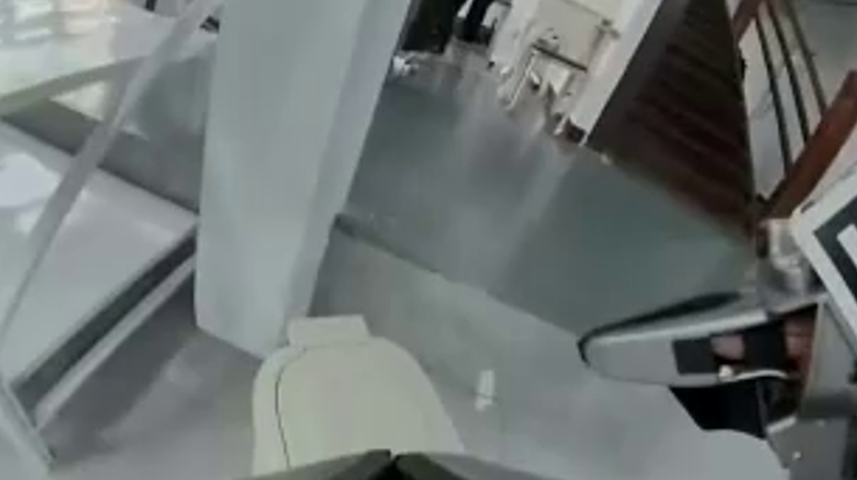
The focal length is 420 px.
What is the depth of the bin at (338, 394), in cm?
48.6
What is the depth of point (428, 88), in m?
2.25
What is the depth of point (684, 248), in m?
1.65
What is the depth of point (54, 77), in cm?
40.7
